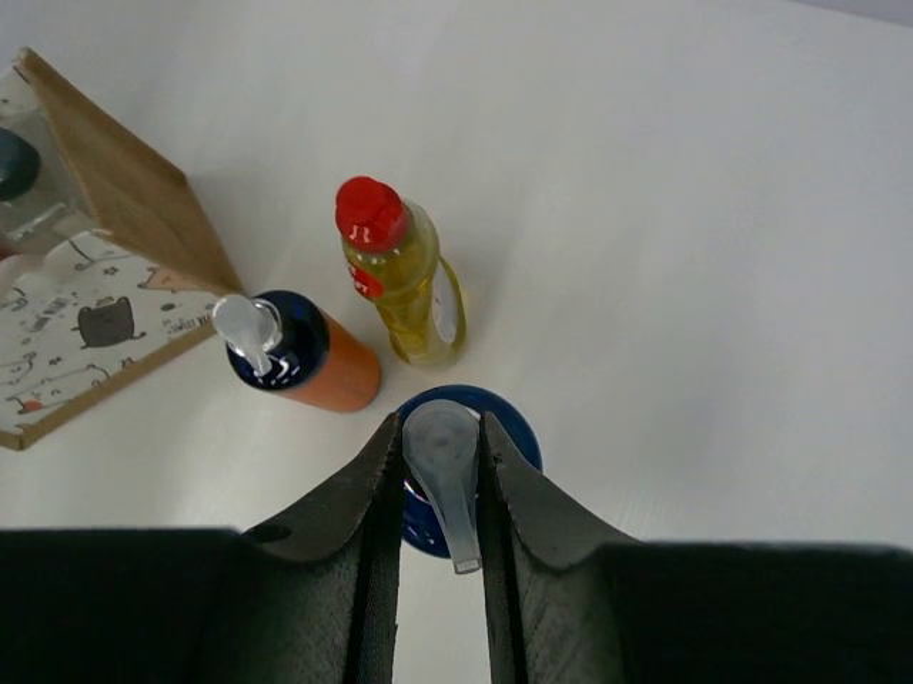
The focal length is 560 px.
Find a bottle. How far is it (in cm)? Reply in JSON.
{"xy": [391, 245], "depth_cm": 24.6}
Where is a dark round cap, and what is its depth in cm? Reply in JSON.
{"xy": [23, 177], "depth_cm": 28.5}
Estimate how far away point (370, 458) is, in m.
0.109
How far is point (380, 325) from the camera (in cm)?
43.2
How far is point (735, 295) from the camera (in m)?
0.410
